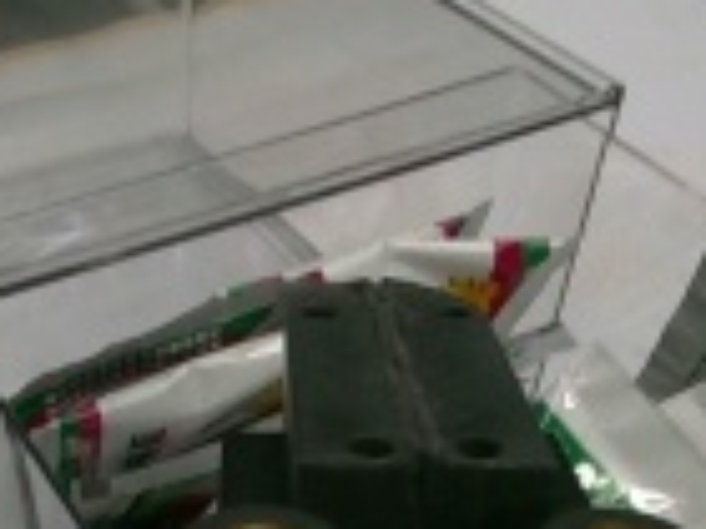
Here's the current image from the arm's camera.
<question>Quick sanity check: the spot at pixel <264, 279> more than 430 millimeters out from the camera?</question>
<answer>No</answer>
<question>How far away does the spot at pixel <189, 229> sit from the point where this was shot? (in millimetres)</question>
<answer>183</answer>
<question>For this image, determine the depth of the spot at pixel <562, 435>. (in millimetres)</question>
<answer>151</answer>
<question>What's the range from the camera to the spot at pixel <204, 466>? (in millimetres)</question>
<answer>185</answer>
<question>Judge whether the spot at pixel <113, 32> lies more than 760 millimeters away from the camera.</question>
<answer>No</answer>
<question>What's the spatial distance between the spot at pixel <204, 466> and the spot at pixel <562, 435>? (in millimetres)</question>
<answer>65</answer>
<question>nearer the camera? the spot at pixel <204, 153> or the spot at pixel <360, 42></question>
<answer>spot at pixel <360, 42></answer>
